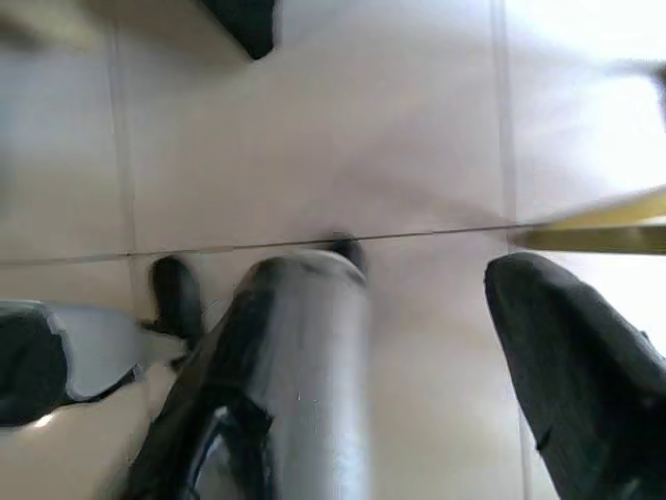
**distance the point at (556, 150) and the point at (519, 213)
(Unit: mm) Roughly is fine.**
102 mm

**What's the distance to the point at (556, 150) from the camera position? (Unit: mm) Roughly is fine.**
594 mm

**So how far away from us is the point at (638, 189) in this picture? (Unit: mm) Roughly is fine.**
580 mm

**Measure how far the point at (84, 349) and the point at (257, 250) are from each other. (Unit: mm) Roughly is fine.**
306 mm

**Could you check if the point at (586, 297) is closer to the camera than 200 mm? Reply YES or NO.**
YES

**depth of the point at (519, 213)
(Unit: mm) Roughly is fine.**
599 mm

